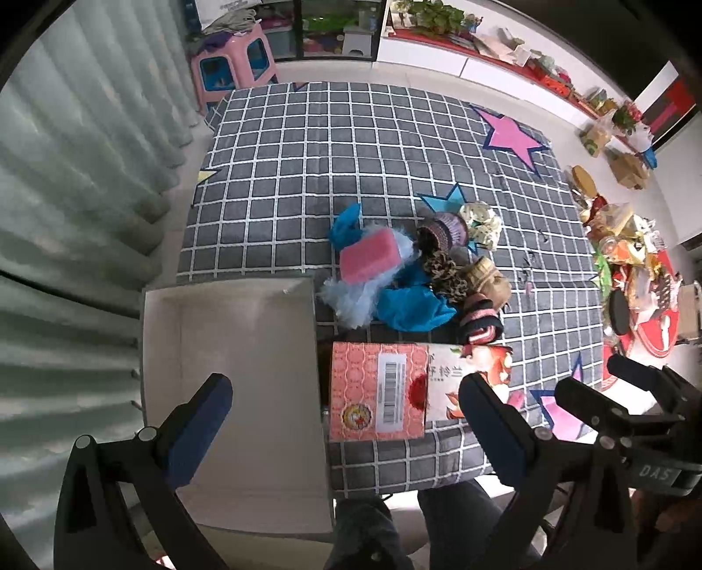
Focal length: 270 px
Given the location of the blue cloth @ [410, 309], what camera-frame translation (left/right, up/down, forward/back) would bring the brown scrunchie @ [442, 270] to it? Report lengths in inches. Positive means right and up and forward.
[-1.5, -1.8, 0.2]
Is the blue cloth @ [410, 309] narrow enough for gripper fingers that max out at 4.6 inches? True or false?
true
